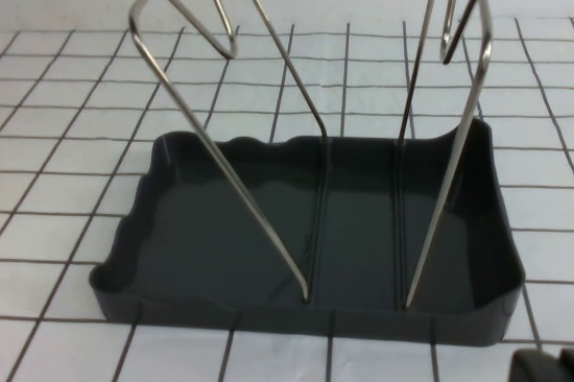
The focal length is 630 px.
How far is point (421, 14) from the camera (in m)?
0.562
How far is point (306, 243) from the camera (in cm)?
36.8
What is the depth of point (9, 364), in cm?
30.6
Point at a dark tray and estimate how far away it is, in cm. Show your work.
Pixel: (349, 201)
Opposite edges: (132, 210), (510, 235)
Apparent span = sqrt((510 - 132)^2 + (235 - 210)^2) = 379 px
Physical span ≈ 21.9 cm
Distance from the camera = focal length * physical span / apparent span = 630 * 21.9 / 379 = 36.4 cm
